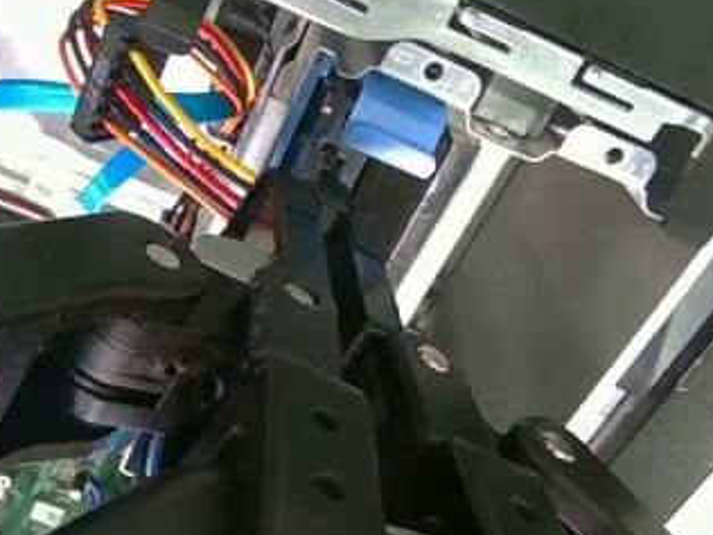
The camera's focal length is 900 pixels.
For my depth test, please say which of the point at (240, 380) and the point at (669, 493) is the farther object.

the point at (669, 493)

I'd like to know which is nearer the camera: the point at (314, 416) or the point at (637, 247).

the point at (314, 416)

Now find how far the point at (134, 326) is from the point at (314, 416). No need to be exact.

3 centimetres

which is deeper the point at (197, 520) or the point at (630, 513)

the point at (630, 513)

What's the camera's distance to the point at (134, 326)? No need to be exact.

10 centimetres

